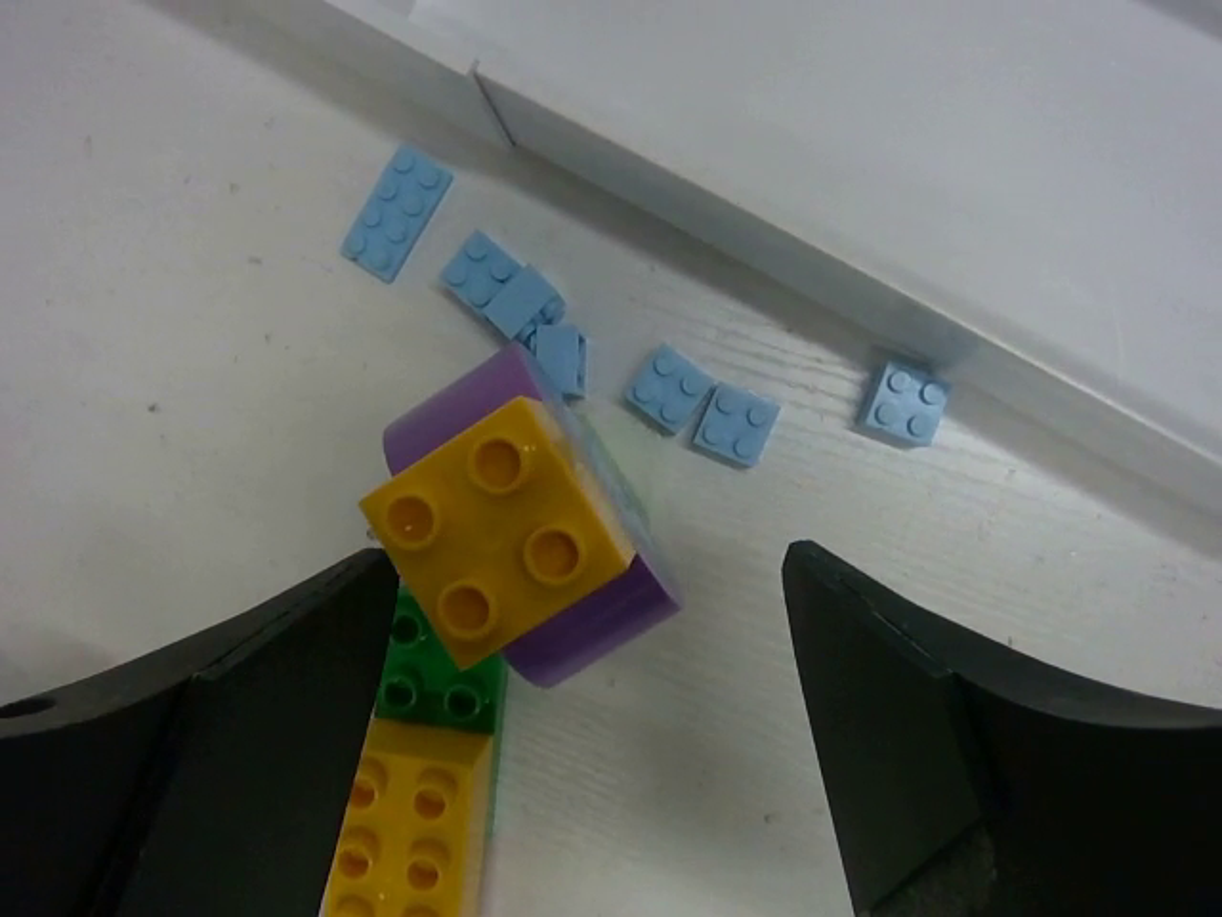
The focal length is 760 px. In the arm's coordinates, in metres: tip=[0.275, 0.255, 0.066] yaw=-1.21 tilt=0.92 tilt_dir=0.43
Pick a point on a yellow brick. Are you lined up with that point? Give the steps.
Yellow brick: at (499, 530)
Spot straight below the gripper: (588, 561)
Error right in the image ≈ -0.009 m
Error up in the image ≈ 0.008 m
Image right, in the arm's axes = (cos(yaw), sin(yaw)) = (cos(-1.21), sin(-1.21)) = (0.353, -0.936)
Image up, in the arm's axes = (-sin(yaw), cos(yaw)) = (0.936, 0.353)
Move = error right × image right + error up × image up = -0.009 × (0.353, -0.936) + 0.008 × (0.936, 0.353) = (0.004, 0.011) m
Goal = tip + move = (0.275, 0.255) + (0.004, 0.011) = (0.279, 0.266) m
Distance to move = √(0.004² + 0.011²) = 0.012 m
Lined up (within 0.02 m)? 0.012 < 0.02, so yes
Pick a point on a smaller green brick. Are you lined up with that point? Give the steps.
Smaller green brick: at (426, 688)
Spot straight below the gripper: (588, 561)
Error right in the image ≈ -0.045 m
Error up in the image ≈ -0.034 m
Image right, in the arm's axes = (cos(yaw), sin(yaw)) = (cos(-1.21), sin(-1.21)) = (0.353, -0.936)
Image up, in the arm's axes = (-sin(yaw), cos(yaw)) = (0.936, 0.353)
Move = error right × image right + error up × image up = -0.045 × (0.353, -0.936) + (-0.034) × (0.936, 0.353) = (-0.048, 0.030) m
Goal = tip + move = (0.275, 0.255) + (-0.048, 0.030) = (0.227, 0.285) m
Distance to move = √((-0.048)² + 0.030²) = 0.057 m
Lined up (within 0.02 m)? 0.057 ≥ 0.02, so no
